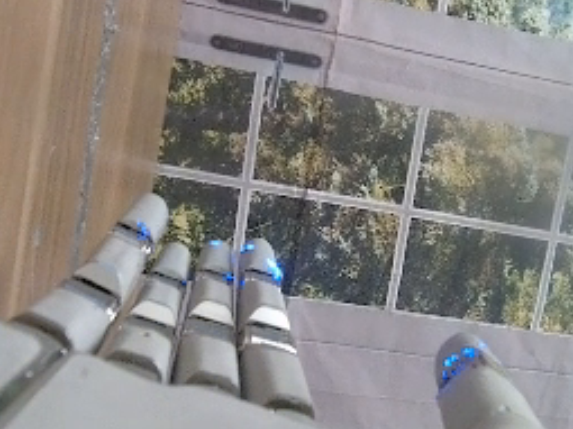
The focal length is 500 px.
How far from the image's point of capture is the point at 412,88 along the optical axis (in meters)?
0.609

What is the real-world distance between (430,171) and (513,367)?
0.858 feet

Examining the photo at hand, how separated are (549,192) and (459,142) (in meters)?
0.132

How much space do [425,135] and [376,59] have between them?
0.101m

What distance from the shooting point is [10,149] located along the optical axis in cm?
20.9

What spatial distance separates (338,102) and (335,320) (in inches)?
9.43

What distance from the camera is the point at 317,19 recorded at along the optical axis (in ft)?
1.947

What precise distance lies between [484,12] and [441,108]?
4.42 inches

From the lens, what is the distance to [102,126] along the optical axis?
336mm

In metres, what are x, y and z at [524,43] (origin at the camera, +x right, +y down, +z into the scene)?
(0.284, -0.185, 0.619)

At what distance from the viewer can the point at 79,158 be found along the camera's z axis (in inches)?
11.87

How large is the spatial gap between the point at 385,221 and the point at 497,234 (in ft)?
0.479

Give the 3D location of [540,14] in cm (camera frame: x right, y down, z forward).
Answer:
(30.1, -21.5, 61.9)

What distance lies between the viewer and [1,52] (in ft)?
0.629

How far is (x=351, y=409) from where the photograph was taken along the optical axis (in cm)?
61.4

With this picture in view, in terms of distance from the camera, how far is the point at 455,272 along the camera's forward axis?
0.624m

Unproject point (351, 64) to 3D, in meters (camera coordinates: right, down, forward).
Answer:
(0.076, -0.158, 0.599)

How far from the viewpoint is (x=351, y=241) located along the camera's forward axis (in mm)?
607
